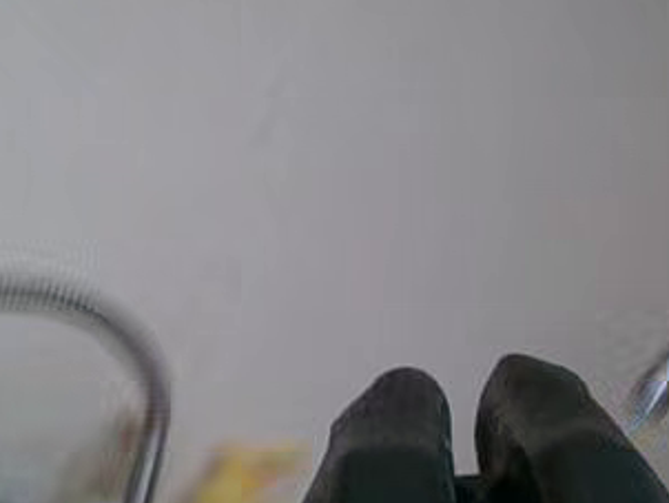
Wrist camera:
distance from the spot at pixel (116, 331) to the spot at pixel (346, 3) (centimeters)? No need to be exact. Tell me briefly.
Just about 42 centimetres.

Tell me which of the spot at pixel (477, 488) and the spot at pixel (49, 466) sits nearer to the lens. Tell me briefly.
The spot at pixel (477, 488), by the look of it.

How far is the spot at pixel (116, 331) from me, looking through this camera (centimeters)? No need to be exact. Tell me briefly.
Maybe 51 centimetres.

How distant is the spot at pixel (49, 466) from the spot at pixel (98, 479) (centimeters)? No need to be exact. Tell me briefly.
Looks like 4 centimetres.

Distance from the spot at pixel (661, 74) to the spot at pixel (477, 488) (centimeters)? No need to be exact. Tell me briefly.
Close to 80 centimetres.

